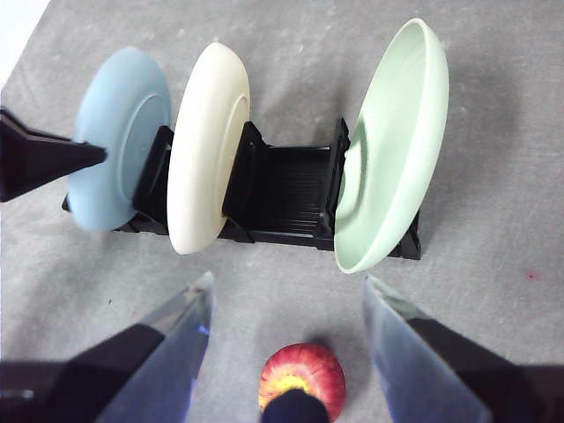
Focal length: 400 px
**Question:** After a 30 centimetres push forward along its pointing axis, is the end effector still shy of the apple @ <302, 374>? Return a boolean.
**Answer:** False

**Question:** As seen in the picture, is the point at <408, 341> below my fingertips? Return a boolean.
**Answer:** True

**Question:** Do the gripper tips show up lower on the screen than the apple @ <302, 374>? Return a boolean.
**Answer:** False

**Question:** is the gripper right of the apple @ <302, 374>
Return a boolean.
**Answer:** False

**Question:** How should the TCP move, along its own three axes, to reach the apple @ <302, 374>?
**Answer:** Right: 1.1 centimetres; down: 16.2 centimetres; forward: 13.0 centimetres

